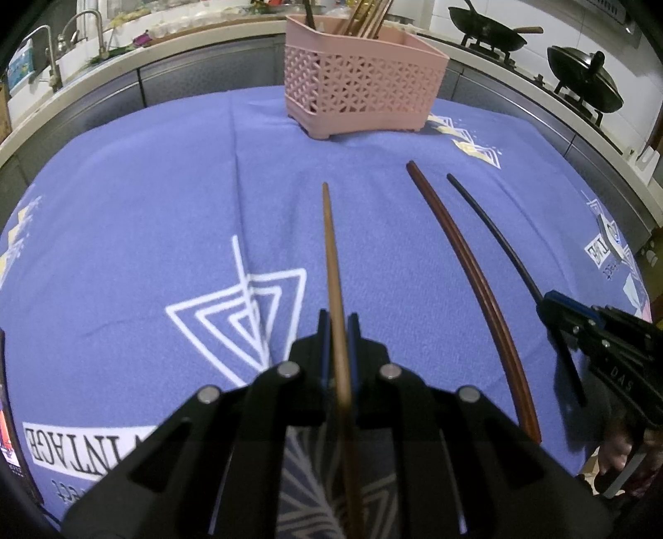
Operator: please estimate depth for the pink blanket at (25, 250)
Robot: This image doesn't seem to have a pink blanket in it.
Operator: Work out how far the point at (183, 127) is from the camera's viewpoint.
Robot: 222 mm
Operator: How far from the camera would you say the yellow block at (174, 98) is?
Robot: I can't spot any yellow block.
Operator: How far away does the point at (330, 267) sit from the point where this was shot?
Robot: 141 mm
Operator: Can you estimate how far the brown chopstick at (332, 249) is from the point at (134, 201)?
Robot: 164 mm
